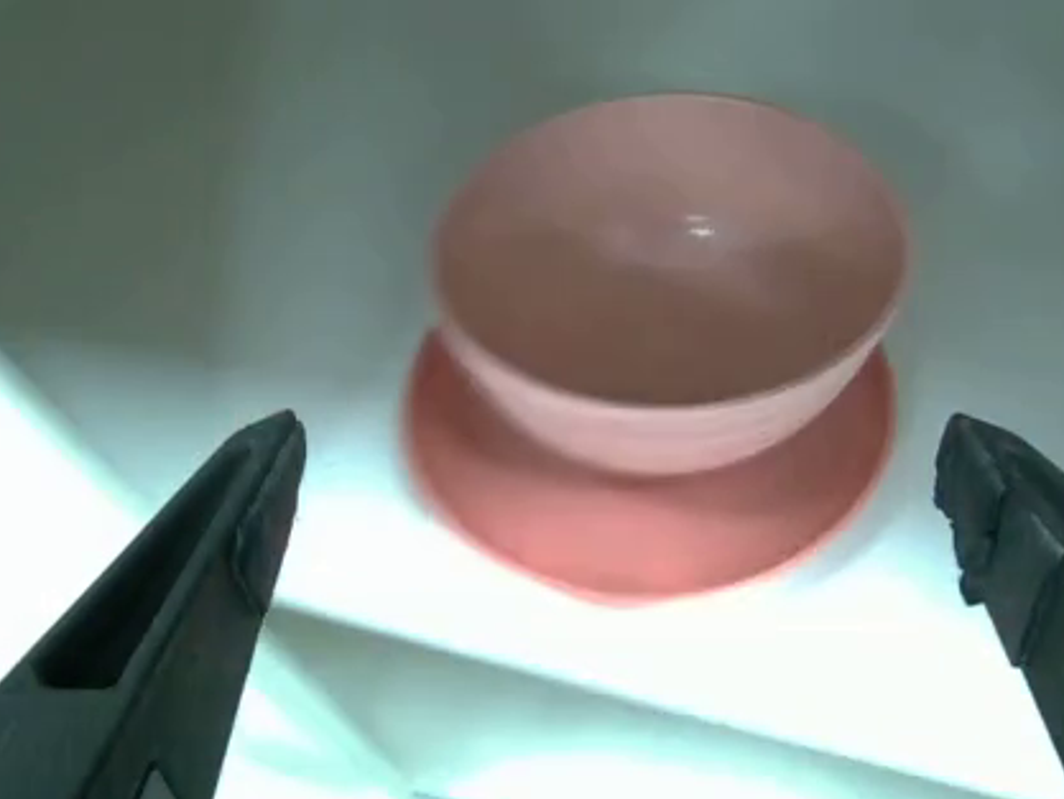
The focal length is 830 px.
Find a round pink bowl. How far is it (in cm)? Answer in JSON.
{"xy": [669, 238], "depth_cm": 29.3}
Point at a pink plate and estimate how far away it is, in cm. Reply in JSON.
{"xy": [631, 539], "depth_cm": 25.2}
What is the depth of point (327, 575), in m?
0.276
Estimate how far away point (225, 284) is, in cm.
35.5
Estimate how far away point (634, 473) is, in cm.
24.9
